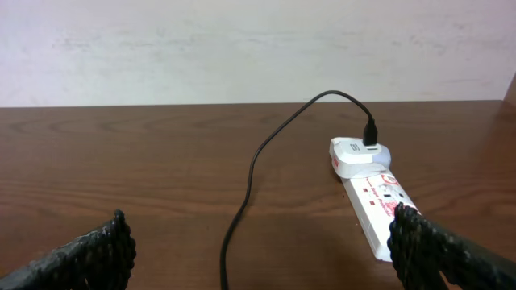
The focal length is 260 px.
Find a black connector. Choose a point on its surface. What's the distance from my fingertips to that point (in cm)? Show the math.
Where the fingertips would meet: pixel (255, 239), depth ~ 9.5 cm
Black connector: pixel (369, 140), depth ~ 33.8 cm
Forward = object depth - fingertip depth = 33.8 - 9.5 = 24.3 cm
Right of the fingertips ~ 14.8 cm
Down from the fingertips ~ -3.9 cm
Distance = sqrt(forward**2 + right**2 + down**2) = sqrt(24.3**2 + 14.8**2 + (-3.9)**2) = 28.7 cm
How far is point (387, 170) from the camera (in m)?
0.34
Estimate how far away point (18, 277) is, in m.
0.06
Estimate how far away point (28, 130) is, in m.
0.53
